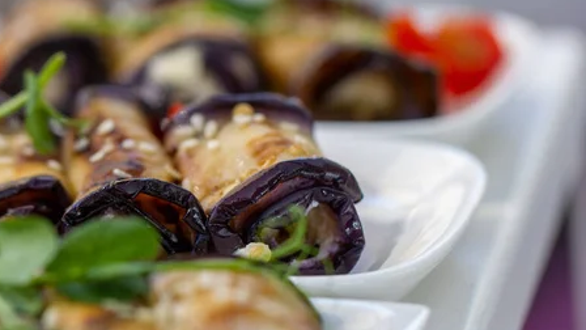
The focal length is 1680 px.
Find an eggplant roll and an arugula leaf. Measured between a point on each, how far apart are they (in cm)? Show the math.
Eggplant roll: pixel (267, 177), depth ≈ 39.7 cm
Arugula leaf: pixel (103, 246), depth ≈ 35.6 cm
Gap across the image ≈ 3.9 cm
Depth gap = 39.7 − 35.6 = 4.1 cm
Total distance = √(gap across the image² + depth gap²) = √(3.9² + 4.1²) = 5.7 cm
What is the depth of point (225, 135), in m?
0.43
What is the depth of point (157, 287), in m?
0.35
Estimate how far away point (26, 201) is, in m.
0.42
